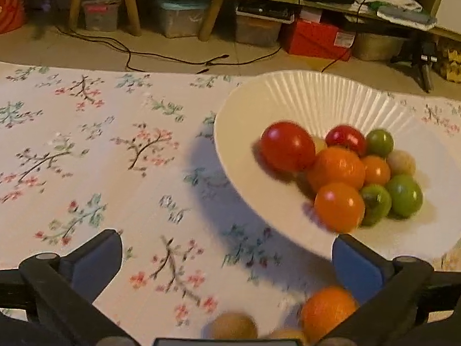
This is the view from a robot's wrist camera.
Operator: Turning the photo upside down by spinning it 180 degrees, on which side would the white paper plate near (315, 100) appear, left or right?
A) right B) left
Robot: B) left
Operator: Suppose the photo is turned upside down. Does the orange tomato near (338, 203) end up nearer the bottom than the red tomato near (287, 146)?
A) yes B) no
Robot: B) no
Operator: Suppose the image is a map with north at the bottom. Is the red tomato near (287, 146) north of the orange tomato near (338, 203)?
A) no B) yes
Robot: A) no
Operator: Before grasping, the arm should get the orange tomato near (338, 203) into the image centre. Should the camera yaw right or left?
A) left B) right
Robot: B) right
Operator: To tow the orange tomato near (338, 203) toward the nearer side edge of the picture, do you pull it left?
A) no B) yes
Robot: A) no
